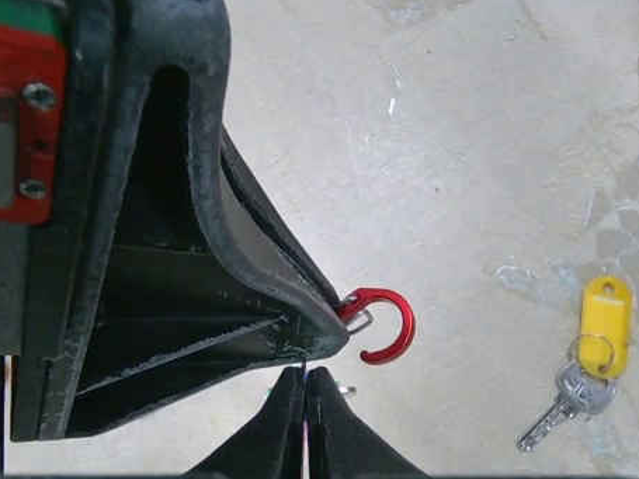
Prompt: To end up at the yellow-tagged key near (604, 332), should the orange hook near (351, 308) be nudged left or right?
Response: Right

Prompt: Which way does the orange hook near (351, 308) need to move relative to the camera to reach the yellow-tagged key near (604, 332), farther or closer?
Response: Farther

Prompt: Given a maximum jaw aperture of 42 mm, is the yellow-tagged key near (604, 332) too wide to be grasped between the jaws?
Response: Nope

